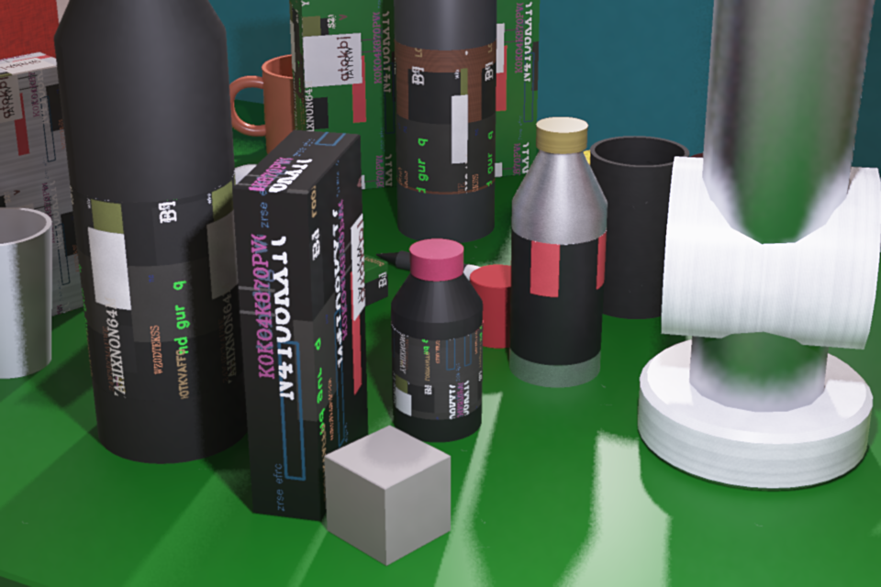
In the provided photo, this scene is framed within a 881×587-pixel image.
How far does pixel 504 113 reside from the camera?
4.034 ft

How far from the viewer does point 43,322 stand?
0.910 meters

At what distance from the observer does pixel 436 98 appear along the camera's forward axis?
106.7 cm

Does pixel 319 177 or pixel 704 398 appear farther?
pixel 704 398

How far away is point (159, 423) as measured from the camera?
80.4 centimetres

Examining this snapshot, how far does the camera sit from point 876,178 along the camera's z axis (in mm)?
763

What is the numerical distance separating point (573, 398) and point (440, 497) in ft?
0.563

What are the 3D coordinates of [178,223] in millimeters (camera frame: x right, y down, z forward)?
(-136, -37, 761)

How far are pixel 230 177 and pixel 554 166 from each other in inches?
7.58

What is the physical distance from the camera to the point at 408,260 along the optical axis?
1.056 m

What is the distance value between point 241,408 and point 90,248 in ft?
0.427

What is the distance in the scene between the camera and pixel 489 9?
1057 mm

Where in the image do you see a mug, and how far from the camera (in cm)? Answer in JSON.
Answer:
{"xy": [635, 220], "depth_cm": 95.8}

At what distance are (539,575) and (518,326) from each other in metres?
0.214

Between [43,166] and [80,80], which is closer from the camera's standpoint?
[80,80]

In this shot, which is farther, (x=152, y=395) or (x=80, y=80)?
(x=152, y=395)

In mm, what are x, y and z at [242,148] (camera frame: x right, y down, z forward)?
(-179, -132, 1327)

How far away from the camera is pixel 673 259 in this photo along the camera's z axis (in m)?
0.758
